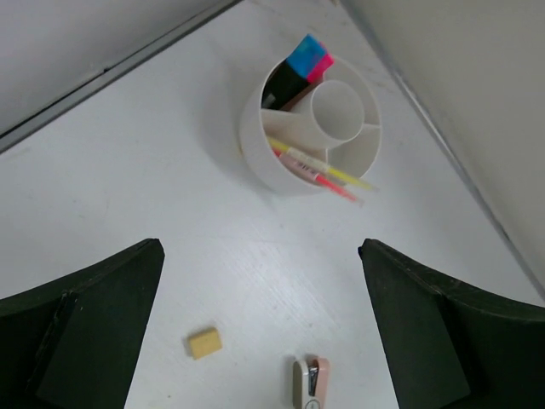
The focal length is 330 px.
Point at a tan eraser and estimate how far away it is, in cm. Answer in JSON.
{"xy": [205, 342], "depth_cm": 36.2}
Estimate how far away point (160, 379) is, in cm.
35.2
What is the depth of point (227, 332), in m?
0.38
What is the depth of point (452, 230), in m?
0.54
